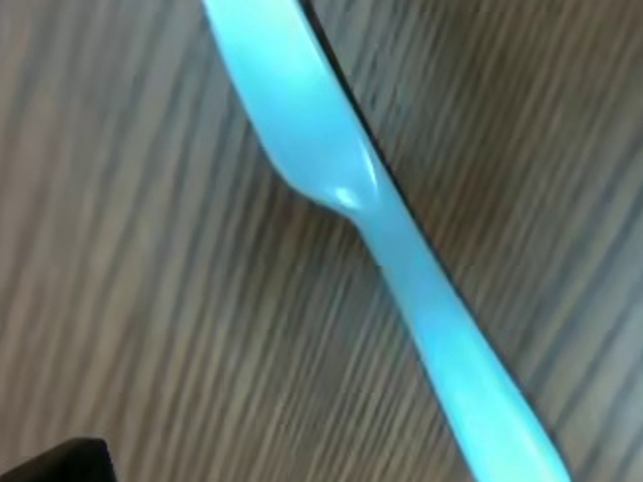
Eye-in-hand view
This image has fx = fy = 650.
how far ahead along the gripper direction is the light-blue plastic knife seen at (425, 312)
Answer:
About 6.6 centimetres
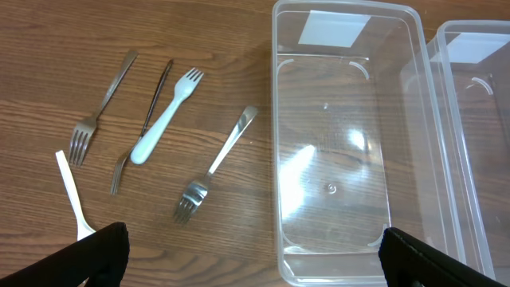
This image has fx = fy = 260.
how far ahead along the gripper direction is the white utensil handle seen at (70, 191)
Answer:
About 19.3 centimetres
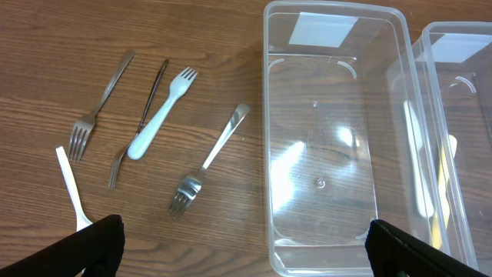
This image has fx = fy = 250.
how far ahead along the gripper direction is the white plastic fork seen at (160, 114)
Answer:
About 26.7 centimetres
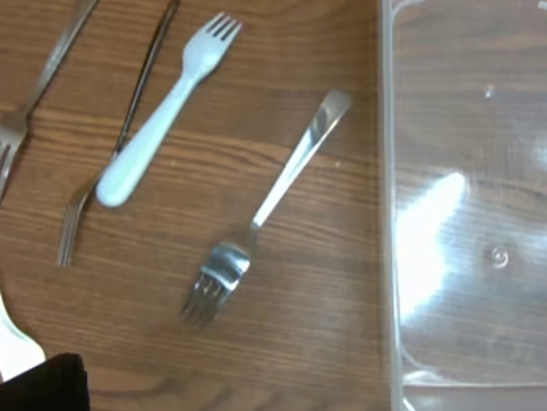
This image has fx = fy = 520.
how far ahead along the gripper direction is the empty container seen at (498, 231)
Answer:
About 23.9 centimetres
